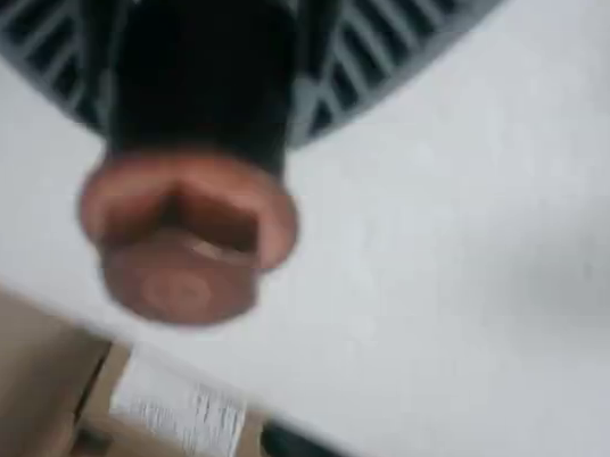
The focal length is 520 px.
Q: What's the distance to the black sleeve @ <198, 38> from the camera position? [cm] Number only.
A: 10.2
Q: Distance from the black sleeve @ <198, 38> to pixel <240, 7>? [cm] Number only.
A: 1.2
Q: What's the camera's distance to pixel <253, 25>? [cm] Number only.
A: 10.7
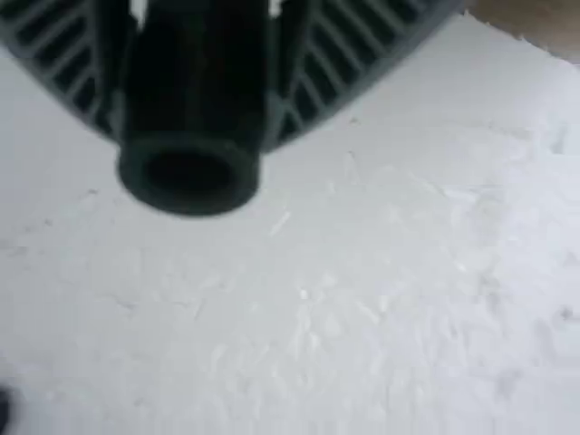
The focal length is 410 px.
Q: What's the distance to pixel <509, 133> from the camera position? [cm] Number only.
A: 25.2
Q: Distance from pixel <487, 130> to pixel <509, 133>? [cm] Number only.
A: 1.4
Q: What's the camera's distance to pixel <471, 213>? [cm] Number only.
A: 26.2
